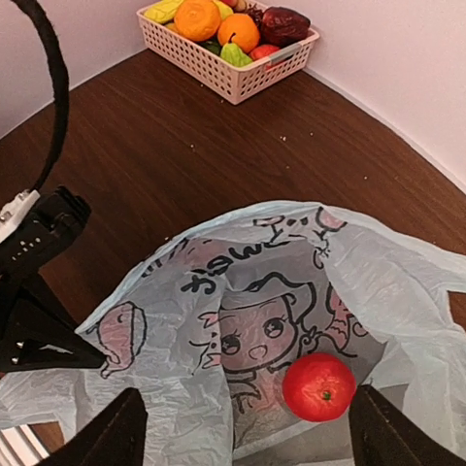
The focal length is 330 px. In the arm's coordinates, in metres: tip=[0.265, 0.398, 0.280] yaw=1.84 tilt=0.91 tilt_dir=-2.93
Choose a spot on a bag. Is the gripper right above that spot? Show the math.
Bag: pixel (269, 283)
Going straight down, the gripper lands at: (230, 399)
Error right in the picture ≈ 0.038 m
Error up in the picture ≈ 0.113 m
Picture right, in the arm's axes = (cos(yaw), sin(yaw)) = (cos(1.84), sin(1.84)) = (-0.266, 0.964)
Picture up, in the arm's axes = (-sin(yaw), cos(yaw)) = (-0.964, -0.266)
Move = error right × picture right + error up × picture up = 0.038 × (-0.266, 0.964) + 0.113 × (-0.964, -0.266) = (-0.119, 0.007) m
Goal = tip + move = (0.265, 0.398) + (-0.119, 0.007) = (0.146, 0.405) m
Distance to move = √((-0.119)² + 0.007²) = 0.119 m
Lined up (within 0.02 m)? 0.119 ≥ 0.02, so no
